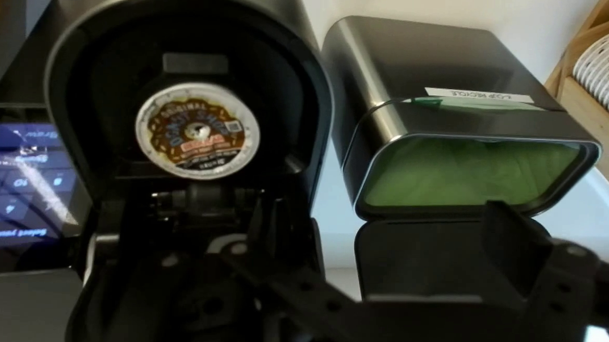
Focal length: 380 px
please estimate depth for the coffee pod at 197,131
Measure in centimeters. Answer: about 16.3 cm
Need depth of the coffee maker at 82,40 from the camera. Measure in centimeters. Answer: about 13.4 cm
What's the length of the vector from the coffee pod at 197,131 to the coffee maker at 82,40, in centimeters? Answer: about 5.2 cm
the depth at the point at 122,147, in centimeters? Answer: about 18.3 cm
